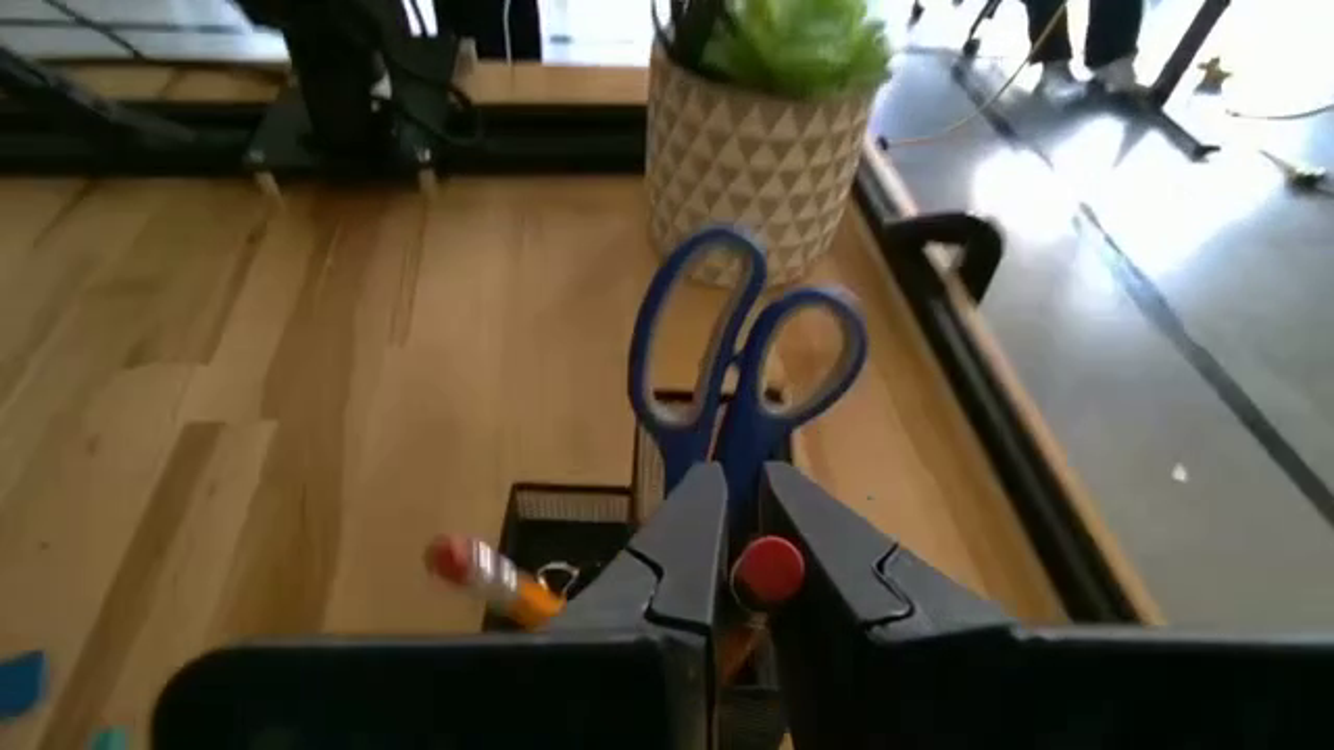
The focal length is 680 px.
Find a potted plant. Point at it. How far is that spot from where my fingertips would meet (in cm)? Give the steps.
Where the fingertips would meet: pixel (745, 491), depth ≈ 10.9 cm
Potted plant: pixel (772, 65), depth ≈ 32.9 cm
Forward = object depth - fingertip depth = 32.9 - 10.9 = 22.0 cm
Right of the fingertips ≈ 3.4 cm
Down from the fingertips ≈ -17.0 cm
Total distance = √(forward² + right² + down²) = √(22.0² + 3.4² + (-17.0)²) = 28.0 cm
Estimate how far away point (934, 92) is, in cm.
253.5
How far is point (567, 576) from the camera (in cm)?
28.5
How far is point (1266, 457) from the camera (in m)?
1.460
